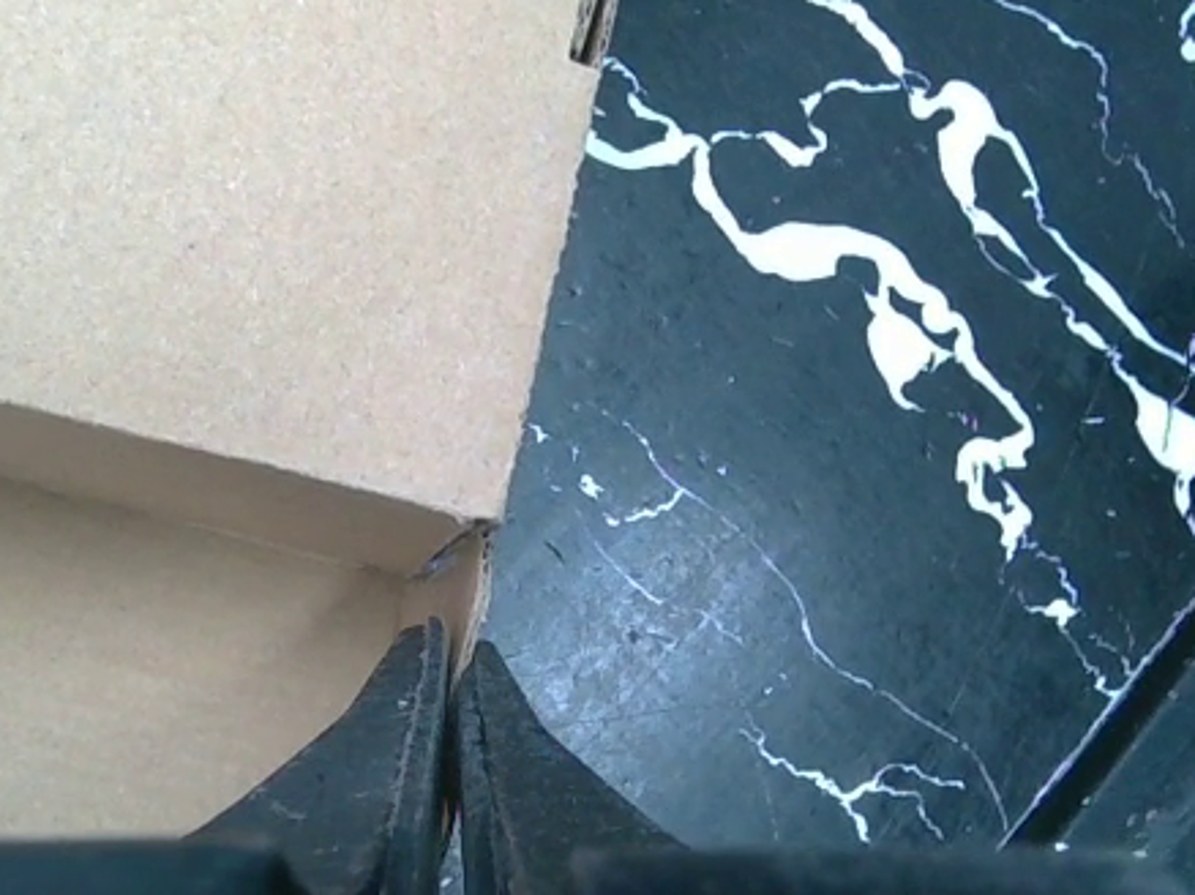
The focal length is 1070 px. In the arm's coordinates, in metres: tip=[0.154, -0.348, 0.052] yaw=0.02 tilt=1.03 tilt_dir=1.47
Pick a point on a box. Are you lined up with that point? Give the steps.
Box: at (85, 230)
Spot straight below the gripper: (415, 670)
Offset right in the picture ≈ -0.047 m
Offset up in the picture ≈ 0.049 m
Picture right, in the arm's axes = (cos(yaw), sin(yaw)) = (cos(0.02), sin(0.02)) = (1.000, 0.020)
Picture up, in the arm's axes = (-sin(yaw), cos(yaw)) = (-0.020, 1.000)
Move = offset right · picture right + offset up · picture up = -0.047 · (1.000, 0.020) + 0.049 · (-0.020, 1.000) = (-0.048, 0.048) m
New position = tip + move = (0.154, -0.348) + (-0.048, 0.048) = (0.106, -0.300) m
Length of the move = √((-0.048)² + 0.048²) = 0.068 m
Lined up (within 0.02 m)? 0.068 ≥ 0.02, so no
